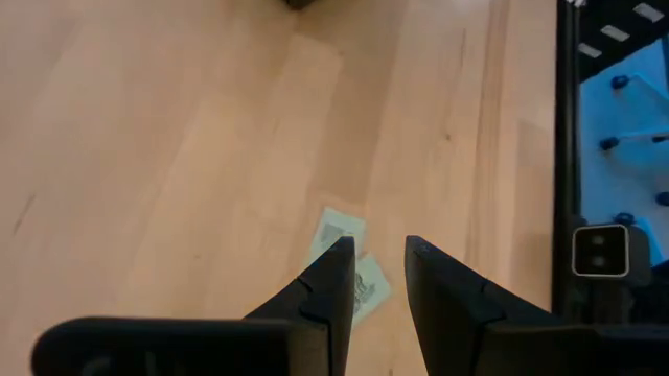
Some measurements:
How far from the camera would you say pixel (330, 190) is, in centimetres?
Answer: Roughly 26.0 cm.
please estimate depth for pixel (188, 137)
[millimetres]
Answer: Roughly 240 mm.
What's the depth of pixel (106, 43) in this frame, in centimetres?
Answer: Roughly 24.0 cm.
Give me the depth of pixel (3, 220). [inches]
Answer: Roughly 7.7 in.
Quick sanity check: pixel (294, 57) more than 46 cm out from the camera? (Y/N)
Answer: N.
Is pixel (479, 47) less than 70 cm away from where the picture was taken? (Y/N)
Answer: Y.
